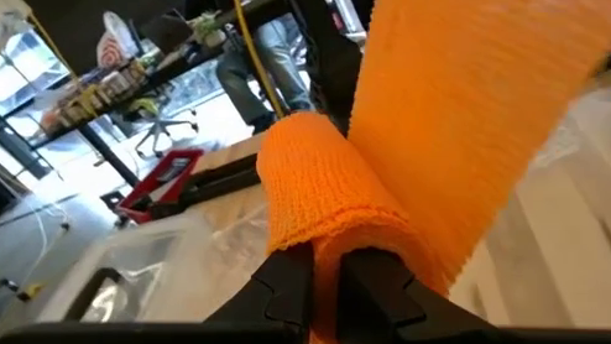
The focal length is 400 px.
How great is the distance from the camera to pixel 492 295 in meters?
0.380

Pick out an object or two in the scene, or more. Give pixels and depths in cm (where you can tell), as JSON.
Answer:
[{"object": "broad flat band", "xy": [469, 90]}, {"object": "thick wad", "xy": [308, 188], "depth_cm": 10.3}]

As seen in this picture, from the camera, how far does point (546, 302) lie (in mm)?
354

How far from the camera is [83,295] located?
358 millimetres

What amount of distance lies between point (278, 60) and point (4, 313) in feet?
8.357

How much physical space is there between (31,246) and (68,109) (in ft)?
5.970

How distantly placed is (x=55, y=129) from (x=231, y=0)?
1.796m

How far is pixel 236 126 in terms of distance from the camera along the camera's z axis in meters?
3.135

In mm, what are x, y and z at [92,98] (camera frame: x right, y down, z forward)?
(-1168, -403, 2104)

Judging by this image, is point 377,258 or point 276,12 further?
point 276,12

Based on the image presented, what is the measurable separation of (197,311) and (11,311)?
9.436 ft

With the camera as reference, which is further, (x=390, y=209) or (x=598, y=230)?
(x=598, y=230)

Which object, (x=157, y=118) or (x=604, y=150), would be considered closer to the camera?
(x=604, y=150)

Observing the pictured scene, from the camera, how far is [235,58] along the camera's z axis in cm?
262.1

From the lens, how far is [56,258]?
287.9 centimetres

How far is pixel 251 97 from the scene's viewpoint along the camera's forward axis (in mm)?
2746

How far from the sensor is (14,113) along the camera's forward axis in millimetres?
3587

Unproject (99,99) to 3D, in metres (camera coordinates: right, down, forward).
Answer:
(-1.128, -0.396, 2.109)
